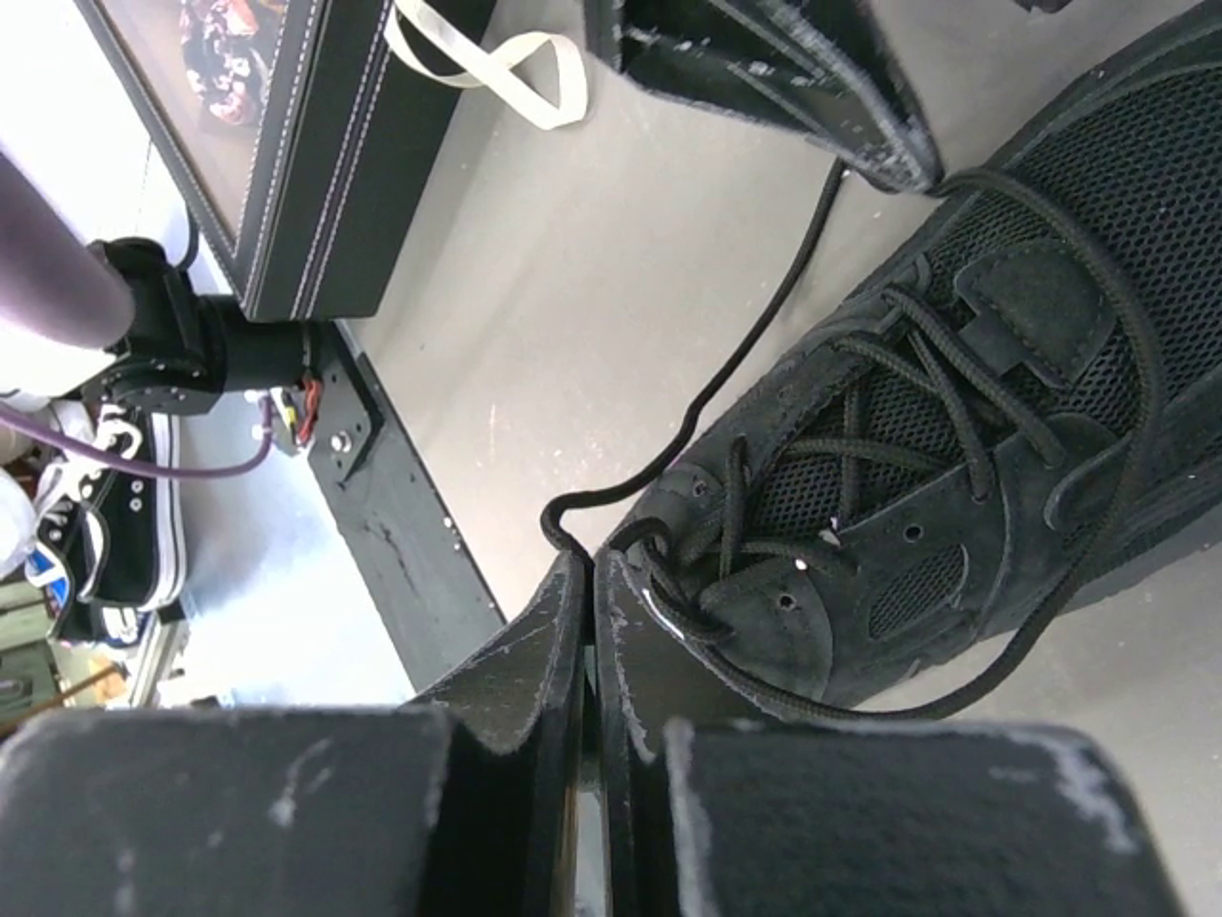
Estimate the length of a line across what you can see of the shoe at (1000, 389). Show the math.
True size ≈ 8.7 cm
Endpoints: (892, 257), (1135, 554)
Size in pixels = sqrt((1135 - 892)^2 + (554 - 257)^2) = 384 px
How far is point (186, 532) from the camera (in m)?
0.77
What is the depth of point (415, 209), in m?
0.41
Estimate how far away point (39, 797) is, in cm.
3.1
